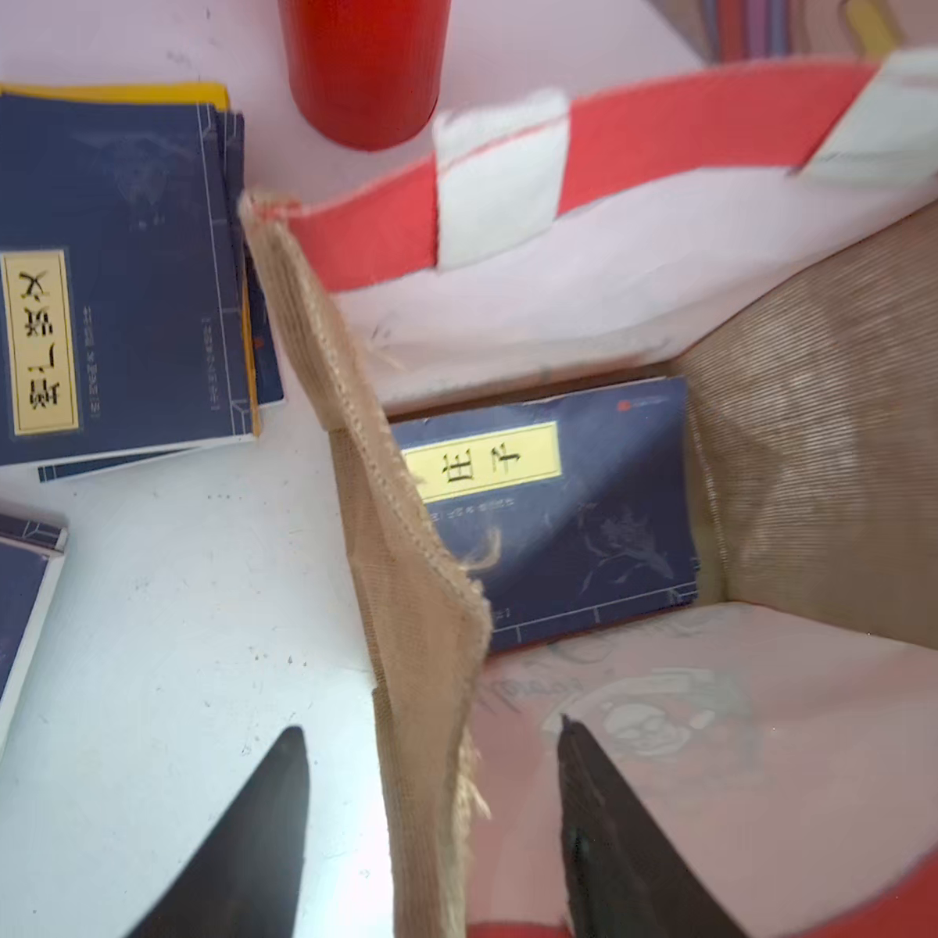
Q: hmm, the canvas bag located at 935,454... left of my hand or right? Return JSON.
A: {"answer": "right"}
Q: How far is the book located at 549,483 displaced sideways from the gripper fingers, in inches? Roughly is fine. Return JSON. Positive means right.
A: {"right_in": 3}
Q: gap between jaw tips and the red pen cup located at 361,47, in inches? Roughly is fine. Return JSON.
A: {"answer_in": 13}
Q: Would the canvas bag located at 935,454 remain out ahead of the end effector after it moves 12 in forward? Return JSON.
A: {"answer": false}
Q: How far must the end effector move forward until its tips are level with the book located at 549,483, in inches? Roughly is fine. Return JSON.
A: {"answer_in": 9}
